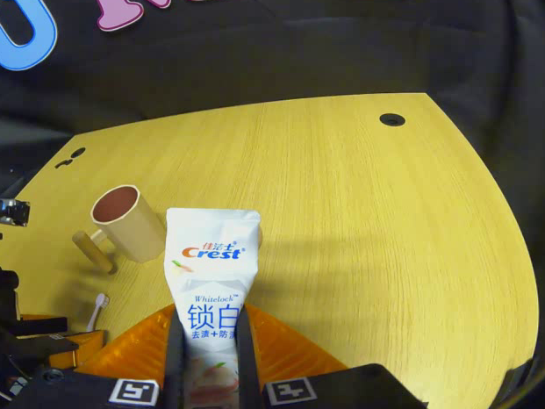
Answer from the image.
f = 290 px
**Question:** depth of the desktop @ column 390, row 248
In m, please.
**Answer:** roughly 0.305 metres

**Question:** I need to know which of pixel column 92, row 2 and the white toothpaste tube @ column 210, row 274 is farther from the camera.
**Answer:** pixel column 92, row 2

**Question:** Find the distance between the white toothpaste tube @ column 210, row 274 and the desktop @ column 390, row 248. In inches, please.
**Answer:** roughly 9.5 inches

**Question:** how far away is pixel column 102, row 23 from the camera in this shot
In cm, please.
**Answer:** roughly 40.6 centimetres

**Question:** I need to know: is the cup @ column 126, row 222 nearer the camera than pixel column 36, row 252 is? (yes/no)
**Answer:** yes

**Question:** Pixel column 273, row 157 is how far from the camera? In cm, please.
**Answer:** roughly 47.9 centimetres

